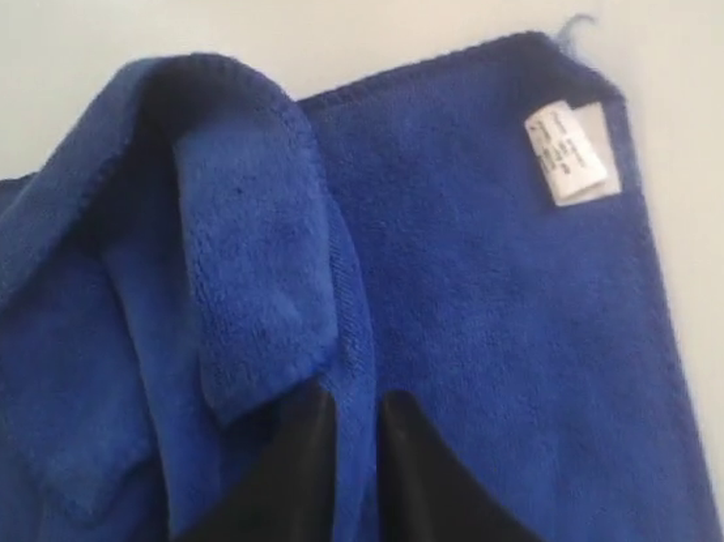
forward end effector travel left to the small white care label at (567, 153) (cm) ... 7.5
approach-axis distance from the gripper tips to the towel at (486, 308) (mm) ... 64
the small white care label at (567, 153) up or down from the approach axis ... up
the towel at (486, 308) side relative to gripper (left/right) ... right
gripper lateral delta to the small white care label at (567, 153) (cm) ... right 6.0
